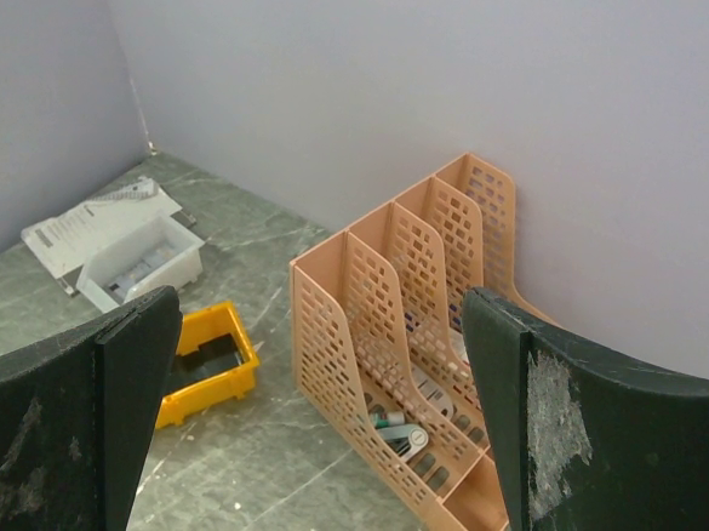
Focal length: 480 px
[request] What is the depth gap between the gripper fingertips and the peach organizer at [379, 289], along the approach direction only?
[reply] 228mm
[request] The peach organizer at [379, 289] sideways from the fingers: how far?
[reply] 51mm to the right
